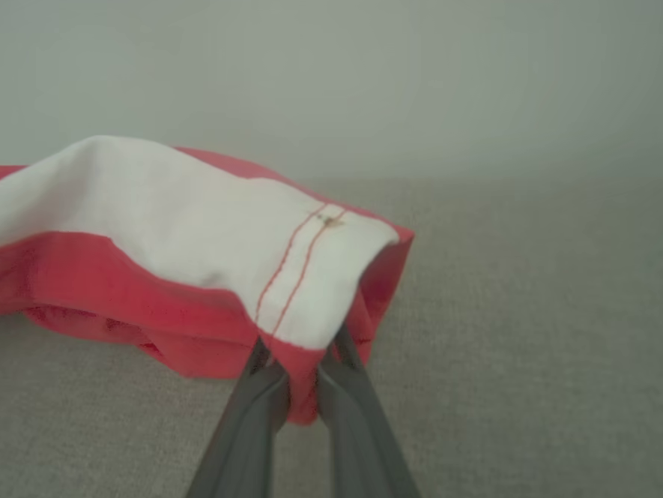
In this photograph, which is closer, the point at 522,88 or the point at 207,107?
the point at 522,88

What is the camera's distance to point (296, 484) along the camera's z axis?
12.9 cm

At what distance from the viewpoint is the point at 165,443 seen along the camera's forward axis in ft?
0.475

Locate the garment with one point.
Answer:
[141, 211]

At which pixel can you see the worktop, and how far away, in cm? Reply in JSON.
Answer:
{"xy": [568, 360], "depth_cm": 15.4}

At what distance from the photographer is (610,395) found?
0.142 meters

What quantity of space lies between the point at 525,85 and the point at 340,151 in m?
0.170

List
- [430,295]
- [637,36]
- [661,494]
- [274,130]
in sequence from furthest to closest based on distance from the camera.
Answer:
[274,130], [637,36], [430,295], [661,494]

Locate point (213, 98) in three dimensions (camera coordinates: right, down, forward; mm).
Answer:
(-126, -160, 398)

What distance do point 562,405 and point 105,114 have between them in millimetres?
523

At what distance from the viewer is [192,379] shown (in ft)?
0.542

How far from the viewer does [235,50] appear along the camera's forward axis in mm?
361

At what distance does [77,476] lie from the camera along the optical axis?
137 mm

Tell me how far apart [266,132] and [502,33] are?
22.9 cm

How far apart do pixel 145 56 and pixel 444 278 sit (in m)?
0.379

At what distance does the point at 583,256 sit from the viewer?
0.194 metres

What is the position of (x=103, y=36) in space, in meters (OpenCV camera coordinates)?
(-0.234, -0.219, 0.375)

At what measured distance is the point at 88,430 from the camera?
0.151 m

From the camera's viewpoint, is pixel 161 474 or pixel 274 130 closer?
pixel 161 474
